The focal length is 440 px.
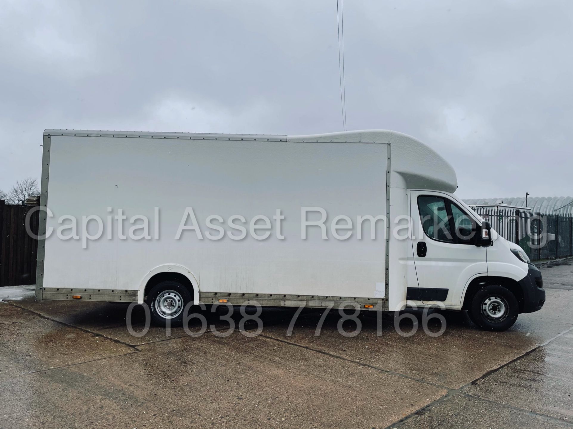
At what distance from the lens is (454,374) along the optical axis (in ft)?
16.6

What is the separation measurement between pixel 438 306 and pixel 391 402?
276cm

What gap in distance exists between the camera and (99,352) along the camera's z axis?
5.63 m

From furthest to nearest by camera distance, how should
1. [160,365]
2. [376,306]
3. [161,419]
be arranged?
[376,306], [160,365], [161,419]

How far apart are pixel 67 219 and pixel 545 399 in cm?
657

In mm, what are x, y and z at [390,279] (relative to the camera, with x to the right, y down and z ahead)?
(1535, 959, 6450)

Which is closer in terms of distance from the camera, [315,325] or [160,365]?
[160,365]

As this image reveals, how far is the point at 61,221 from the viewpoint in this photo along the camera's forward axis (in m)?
6.61

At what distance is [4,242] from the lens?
10373mm

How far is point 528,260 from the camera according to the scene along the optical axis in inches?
274

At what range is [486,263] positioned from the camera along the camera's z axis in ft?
21.9

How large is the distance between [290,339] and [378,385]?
1960 mm

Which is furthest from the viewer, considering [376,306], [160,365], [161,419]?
[376,306]

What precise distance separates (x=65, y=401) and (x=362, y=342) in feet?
12.7

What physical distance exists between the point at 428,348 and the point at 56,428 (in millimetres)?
4615

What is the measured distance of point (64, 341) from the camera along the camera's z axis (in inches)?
243

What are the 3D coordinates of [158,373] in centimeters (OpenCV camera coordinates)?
(-144, 179, 491)

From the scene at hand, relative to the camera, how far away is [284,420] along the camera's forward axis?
3.85m

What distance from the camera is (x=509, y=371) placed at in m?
5.18

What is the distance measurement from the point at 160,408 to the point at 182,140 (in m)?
3.94

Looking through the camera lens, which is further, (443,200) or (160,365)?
(443,200)

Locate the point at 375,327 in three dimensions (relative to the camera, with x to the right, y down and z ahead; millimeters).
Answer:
(1473, 1879, 7247)
